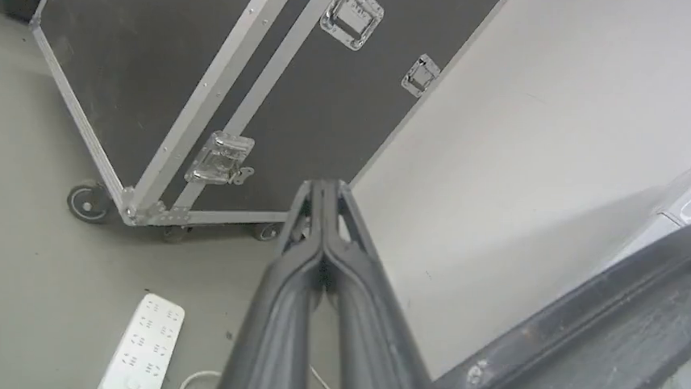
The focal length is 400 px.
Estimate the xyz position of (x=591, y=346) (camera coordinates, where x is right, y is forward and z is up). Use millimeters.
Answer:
(96, 159, -59)

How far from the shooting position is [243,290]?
1.075 m

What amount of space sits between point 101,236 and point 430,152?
939 millimetres

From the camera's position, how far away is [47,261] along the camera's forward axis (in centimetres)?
76.0

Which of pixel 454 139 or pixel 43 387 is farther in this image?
pixel 454 139

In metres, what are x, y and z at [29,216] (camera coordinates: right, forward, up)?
(-0.681, 0.811, -0.050)

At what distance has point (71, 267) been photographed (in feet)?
2.581

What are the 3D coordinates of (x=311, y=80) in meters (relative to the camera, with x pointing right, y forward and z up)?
(-0.076, 0.866, 0.255)

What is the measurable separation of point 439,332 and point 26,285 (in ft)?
3.276

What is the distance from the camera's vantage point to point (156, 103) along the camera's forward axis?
0.796 metres

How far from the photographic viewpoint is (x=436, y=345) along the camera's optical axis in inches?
45.43

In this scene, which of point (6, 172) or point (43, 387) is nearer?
point (43, 387)

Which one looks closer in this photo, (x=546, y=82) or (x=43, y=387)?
(x=43, y=387)

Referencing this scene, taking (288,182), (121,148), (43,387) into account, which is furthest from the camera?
(288,182)

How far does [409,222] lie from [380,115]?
35.3 cm

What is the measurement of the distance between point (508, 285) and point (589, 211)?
10.77 inches

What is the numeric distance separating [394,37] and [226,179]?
0.534 m

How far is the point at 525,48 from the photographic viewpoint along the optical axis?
1.138 meters

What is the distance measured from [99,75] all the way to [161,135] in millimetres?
350

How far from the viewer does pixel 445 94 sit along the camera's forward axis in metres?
1.257

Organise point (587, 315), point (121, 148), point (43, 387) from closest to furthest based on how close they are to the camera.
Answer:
1. point (587, 315)
2. point (43, 387)
3. point (121, 148)

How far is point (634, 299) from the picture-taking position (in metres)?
0.168

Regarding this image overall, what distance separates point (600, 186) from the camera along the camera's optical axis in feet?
3.220
